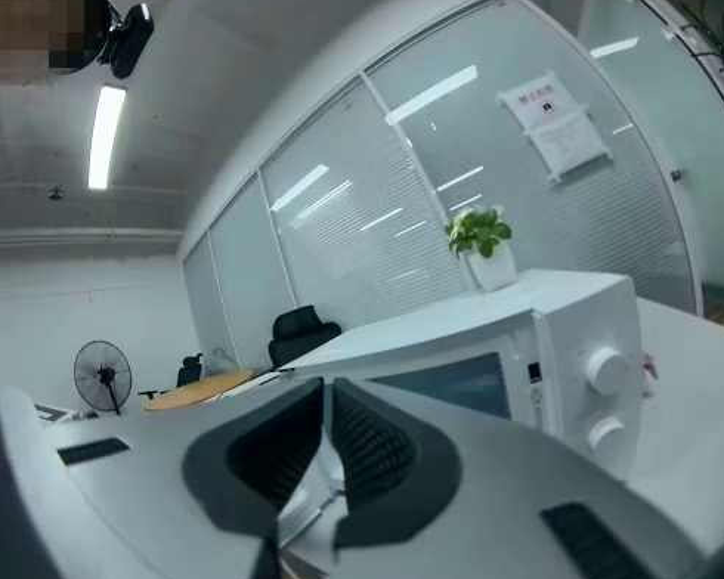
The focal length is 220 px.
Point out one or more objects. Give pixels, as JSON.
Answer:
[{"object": "microwave", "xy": [553, 362]}]

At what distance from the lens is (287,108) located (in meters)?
1.330

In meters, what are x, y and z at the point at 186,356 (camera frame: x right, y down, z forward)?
(-2.310, 0.965, 2.412)

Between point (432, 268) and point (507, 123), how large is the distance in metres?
0.785

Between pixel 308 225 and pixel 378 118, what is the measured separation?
788mm

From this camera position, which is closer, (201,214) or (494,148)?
(494,148)

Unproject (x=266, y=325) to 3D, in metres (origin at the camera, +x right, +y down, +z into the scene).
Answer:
(-0.774, 0.309, 1.715)

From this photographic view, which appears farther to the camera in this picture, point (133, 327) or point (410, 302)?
point (133, 327)

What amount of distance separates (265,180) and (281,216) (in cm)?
38.3

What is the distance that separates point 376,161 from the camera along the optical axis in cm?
110.7

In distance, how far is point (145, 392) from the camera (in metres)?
1.851

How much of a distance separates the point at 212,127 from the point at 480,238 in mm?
3086

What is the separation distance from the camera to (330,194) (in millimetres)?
1272

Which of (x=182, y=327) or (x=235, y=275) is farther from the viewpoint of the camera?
(x=182, y=327)

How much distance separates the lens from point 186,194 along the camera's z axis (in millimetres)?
2285

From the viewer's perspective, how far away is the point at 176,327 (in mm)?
2398

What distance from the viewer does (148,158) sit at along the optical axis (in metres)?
1.800

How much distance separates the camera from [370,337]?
36.9cm
